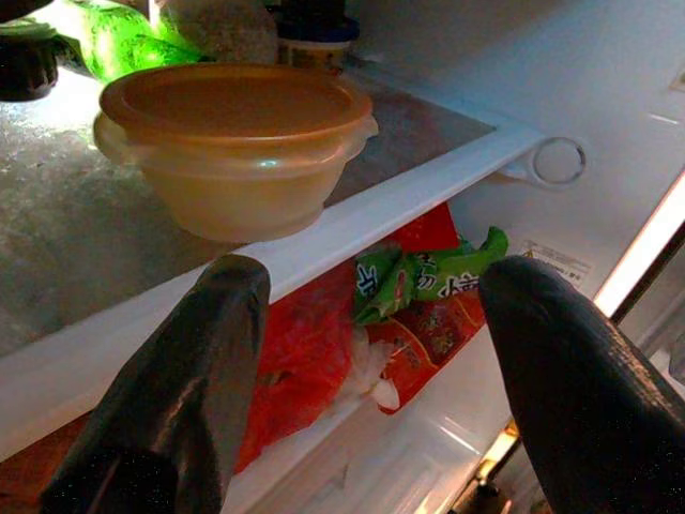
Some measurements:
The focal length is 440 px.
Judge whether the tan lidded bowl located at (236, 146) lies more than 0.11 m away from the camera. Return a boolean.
True

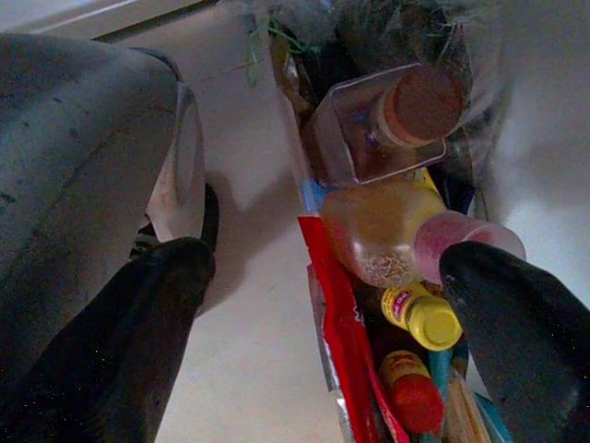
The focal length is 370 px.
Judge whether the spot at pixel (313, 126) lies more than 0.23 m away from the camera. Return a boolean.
True

